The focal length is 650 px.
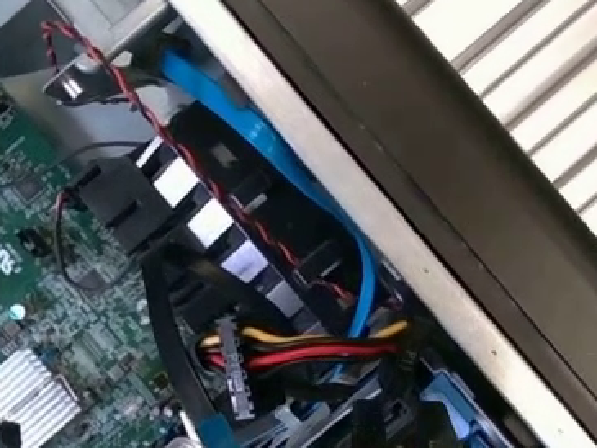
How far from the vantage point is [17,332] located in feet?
1.13

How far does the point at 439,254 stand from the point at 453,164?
24mm

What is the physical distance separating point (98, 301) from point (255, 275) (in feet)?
0.42

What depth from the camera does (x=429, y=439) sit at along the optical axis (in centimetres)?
12.8

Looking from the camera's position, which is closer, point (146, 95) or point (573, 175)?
point (146, 95)

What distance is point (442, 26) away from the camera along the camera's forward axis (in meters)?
0.35

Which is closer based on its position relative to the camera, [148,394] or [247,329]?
[247,329]

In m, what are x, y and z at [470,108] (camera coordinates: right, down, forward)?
(0.047, -0.031, 0.174)

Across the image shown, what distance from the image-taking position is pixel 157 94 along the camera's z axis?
255 millimetres

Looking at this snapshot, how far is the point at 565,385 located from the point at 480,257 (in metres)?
0.04

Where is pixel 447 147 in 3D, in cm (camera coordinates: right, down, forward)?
(4.0, -2.0, 17.1)

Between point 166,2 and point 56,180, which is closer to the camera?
point 166,2

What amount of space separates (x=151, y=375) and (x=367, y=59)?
22.6 cm

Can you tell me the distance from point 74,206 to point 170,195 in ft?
0.31

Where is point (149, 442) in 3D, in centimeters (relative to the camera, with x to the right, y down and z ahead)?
(-7.7, 11.4, 33.8)

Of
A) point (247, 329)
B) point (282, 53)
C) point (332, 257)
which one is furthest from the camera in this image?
point (332, 257)

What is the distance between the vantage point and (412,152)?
0.17 m

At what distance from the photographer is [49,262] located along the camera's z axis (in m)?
0.34

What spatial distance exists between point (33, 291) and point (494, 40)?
27.9 centimetres

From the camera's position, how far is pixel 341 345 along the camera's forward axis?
15.5cm

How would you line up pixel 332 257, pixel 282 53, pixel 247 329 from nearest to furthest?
pixel 247 329
pixel 282 53
pixel 332 257

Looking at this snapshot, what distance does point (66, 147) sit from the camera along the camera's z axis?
0.35 m

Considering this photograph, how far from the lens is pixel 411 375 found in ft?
0.59
